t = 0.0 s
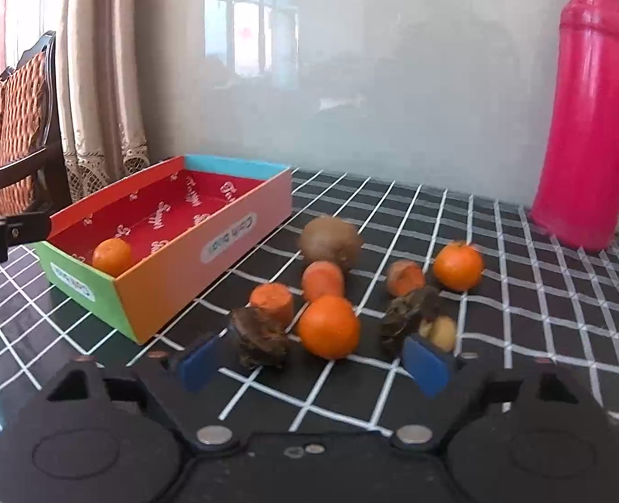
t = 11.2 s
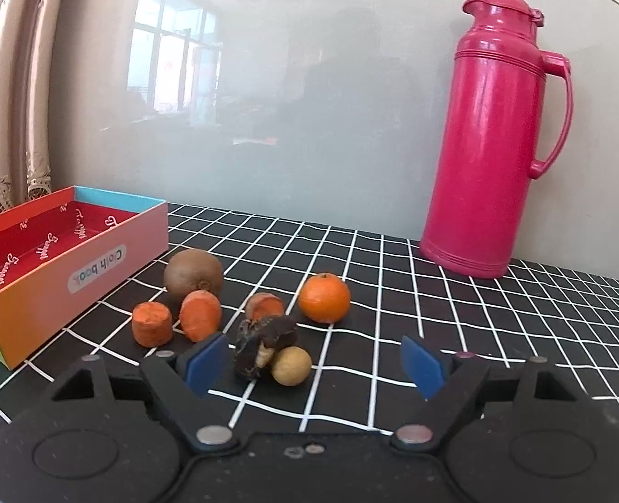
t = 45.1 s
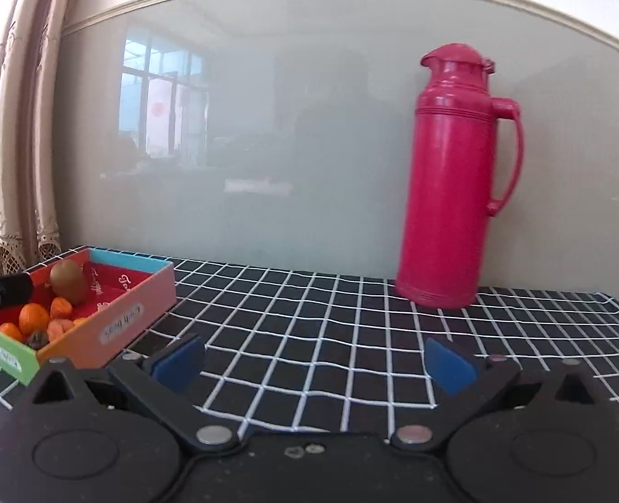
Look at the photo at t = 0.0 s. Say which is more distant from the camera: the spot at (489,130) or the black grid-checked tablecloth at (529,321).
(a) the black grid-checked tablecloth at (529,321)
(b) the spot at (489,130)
b
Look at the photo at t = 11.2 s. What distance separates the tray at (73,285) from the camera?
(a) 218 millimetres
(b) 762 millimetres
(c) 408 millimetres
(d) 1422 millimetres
a
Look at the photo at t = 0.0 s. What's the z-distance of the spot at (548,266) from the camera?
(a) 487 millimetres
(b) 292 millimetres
b
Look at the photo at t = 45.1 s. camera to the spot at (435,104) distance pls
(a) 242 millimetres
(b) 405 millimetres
b
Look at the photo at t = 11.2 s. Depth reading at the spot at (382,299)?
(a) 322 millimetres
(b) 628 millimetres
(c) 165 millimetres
a
